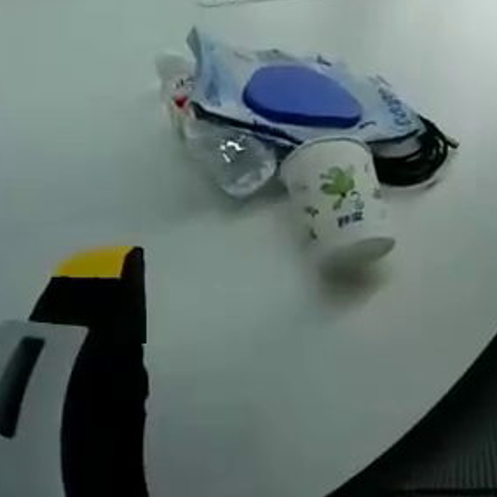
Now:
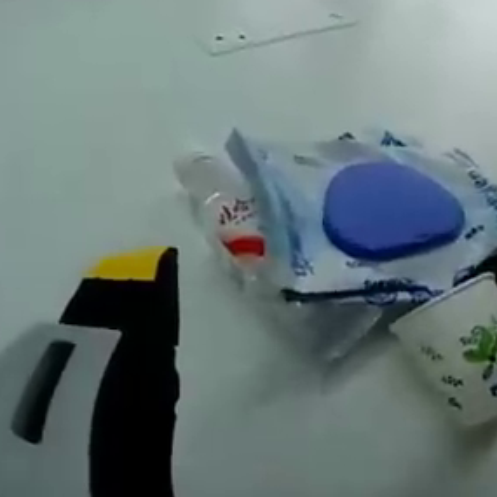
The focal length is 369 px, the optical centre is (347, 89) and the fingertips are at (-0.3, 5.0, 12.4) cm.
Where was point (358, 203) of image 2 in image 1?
[272, 85]
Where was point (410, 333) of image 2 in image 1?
[290, 175]
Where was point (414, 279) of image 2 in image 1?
[297, 135]
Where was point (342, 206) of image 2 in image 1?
[259, 84]
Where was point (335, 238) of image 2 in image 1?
[247, 99]
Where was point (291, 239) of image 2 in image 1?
[210, 85]
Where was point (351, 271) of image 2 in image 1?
[248, 114]
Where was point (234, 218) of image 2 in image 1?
[185, 85]
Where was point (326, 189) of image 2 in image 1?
[252, 74]
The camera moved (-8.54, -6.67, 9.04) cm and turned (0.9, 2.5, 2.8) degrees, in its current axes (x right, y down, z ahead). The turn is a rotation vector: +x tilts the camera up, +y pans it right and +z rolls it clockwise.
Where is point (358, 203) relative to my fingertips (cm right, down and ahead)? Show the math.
Same point in image 1: (272, 85)
Lens distortion: small
Corrected for the turn = (272, 85) rotated by (-0.9, -2.5, -2.8) degrees = (255, 95)
Disparity in y = 95 - 203 = -108 px
Pixels from centre = 95 - 89 = 6 px
Depth = (focal length * move down - pixels from centre * move ahead) / disparity = (369 * (-6.67) - 6 * 9.04) / (-108) = (-2461.23 - 54.24) / (-108) = -2515.47 / (-108) = 23.3 cm
Right of the camera ≈ 0.7 cm
Down from the camera ≈ 7.4 cm
From the fingertips = (right, down, depth) - fingertips = (0.7, 7.4, 23.3) - (-0.3, 5.0, 12.4) = (1.0, 2.4, 10.9) cm
Between the fingers? no
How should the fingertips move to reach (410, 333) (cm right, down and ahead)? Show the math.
Same point in image 1: (290, 175)
Lens distortion: too large to triangulate
Estimated depth ≈ 16.5 cm
Right of the camera ≈ 3.4 cm
Down from the camera ≈ 13.2 cm
From the fingertips = (right, down, depth) - fingertips = (3.4, 13.2, 16.5) - (-0.3, 5.0, 12.4) = (3.7, 8.2, 4.1) cm
Between the fingers? no
